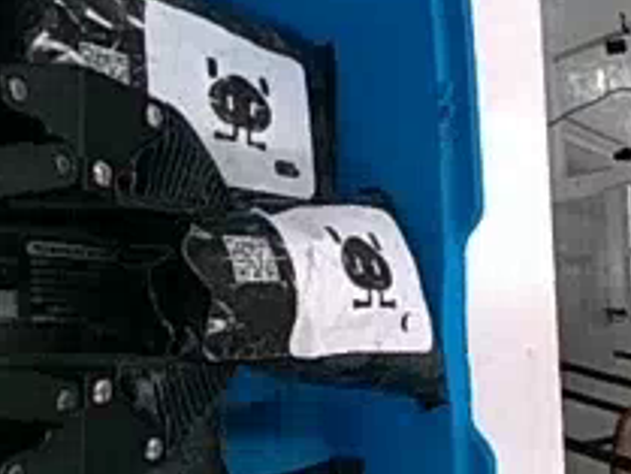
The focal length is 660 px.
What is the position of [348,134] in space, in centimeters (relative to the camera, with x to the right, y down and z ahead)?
(1.5, -4.3, 28.4)

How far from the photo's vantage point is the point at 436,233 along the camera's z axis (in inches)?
9.70

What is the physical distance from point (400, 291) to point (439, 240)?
2.9 centimetres

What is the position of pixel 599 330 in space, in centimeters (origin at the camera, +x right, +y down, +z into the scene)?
(90.1, 29.6, 195.2)

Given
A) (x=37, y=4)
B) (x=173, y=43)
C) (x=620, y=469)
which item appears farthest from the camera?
(x=620, y=469)

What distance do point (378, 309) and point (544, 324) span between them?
8.94 inches

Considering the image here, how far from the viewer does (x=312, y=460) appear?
274mm

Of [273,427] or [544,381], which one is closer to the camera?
[273,427]

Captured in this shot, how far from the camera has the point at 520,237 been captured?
0.403m

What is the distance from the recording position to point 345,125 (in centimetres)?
28.5

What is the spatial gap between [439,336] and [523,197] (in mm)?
204

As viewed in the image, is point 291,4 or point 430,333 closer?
point 430,333

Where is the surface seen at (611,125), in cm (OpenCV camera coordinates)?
(101.0, -38.8, 212.5)

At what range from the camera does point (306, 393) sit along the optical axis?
0.279m

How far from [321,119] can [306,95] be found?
12 mm

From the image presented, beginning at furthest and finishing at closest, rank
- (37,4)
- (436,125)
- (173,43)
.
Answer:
(436,125)
(173,43)
(37,4)

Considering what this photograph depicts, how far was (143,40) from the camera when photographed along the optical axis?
8.54 inches

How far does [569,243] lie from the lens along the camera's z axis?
1.898m

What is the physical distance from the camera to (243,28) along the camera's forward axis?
24.6 centimetres

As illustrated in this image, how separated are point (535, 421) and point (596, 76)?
80.89 inches

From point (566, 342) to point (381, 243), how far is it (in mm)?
1761

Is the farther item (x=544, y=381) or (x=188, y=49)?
(x=544, y=381)

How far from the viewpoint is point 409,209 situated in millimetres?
257
